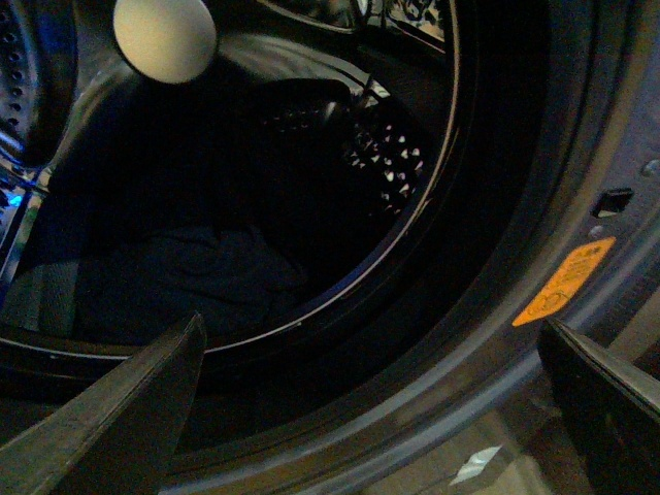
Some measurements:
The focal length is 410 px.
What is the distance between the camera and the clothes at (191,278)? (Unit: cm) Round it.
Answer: 36 centimetres
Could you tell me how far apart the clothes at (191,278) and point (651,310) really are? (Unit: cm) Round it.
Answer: 35 centimetres
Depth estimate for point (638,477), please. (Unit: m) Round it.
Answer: 0.07 metres
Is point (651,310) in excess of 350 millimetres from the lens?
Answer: No
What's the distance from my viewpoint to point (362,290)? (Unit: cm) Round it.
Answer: 32 centimetres
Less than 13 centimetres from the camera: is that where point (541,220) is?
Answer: No
